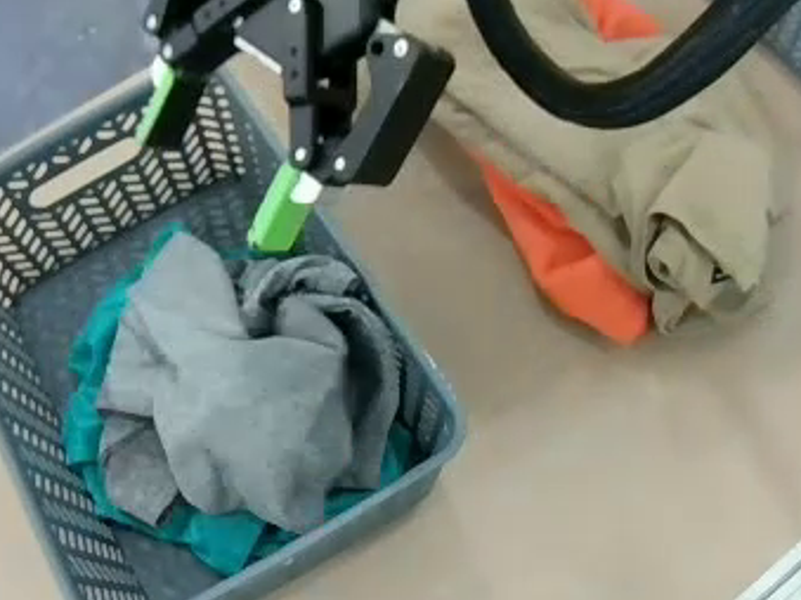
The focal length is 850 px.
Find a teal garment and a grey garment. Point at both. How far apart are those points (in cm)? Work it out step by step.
Teal garment: pixel (228, 542), depth ≈ 50.8 cm
Grey garment: pixel (249, 398), depth ≈ 42.9 cm
Gap across the image ≈ 9.4 cm
Depth gap = 50.8 - 42.9 = 7.9 cm
Straight-line distance = √(gap across the image² + depth gap²) = √(9.4² + 7.9²) = 12.3 cm
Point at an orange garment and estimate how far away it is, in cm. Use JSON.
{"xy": [575, 279], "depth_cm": 55.0}
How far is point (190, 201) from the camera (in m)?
0.62
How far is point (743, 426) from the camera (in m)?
0.53
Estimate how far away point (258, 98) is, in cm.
65.7
